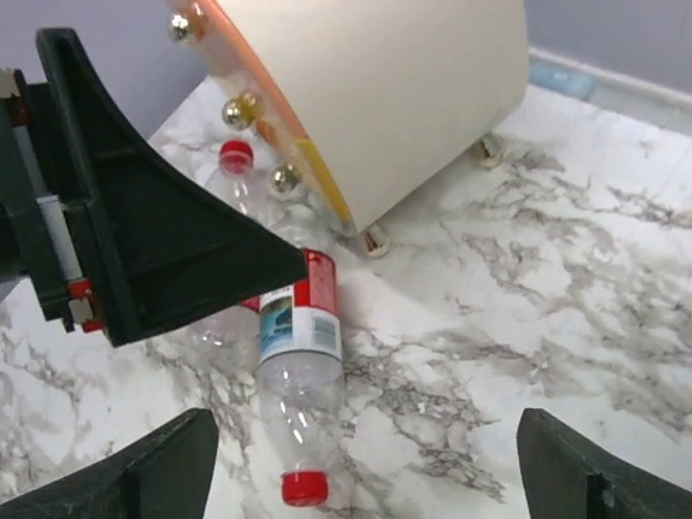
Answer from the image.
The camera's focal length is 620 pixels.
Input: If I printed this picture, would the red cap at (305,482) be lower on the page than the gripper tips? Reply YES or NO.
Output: YES
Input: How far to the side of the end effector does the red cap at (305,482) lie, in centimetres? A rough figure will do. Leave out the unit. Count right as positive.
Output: -5
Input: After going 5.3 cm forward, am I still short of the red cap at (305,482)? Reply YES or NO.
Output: YES
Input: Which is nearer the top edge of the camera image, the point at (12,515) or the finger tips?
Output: the finger tips
